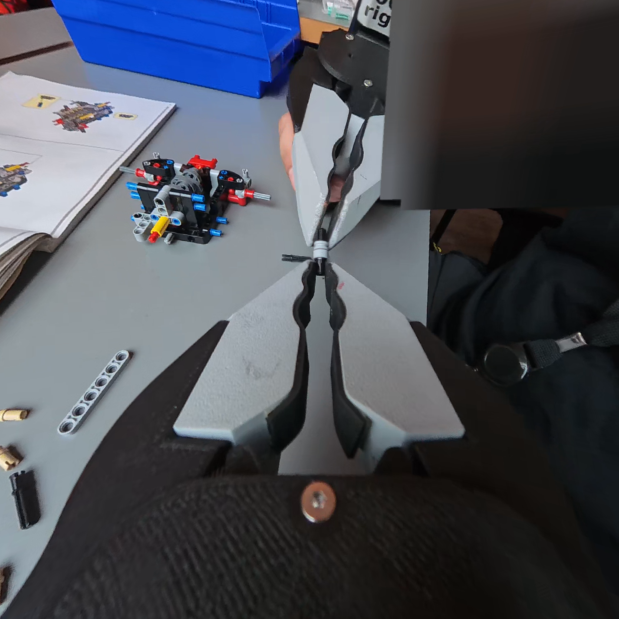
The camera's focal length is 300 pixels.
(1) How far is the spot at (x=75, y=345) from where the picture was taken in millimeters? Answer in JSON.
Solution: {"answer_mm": 185}
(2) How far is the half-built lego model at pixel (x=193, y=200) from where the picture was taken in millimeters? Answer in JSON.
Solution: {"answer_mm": 220}
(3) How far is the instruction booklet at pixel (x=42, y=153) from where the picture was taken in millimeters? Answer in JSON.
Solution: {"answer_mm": 283}
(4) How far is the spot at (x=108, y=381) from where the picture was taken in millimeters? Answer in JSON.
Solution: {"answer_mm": 172}
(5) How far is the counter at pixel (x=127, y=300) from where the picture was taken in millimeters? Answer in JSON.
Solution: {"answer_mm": 207}
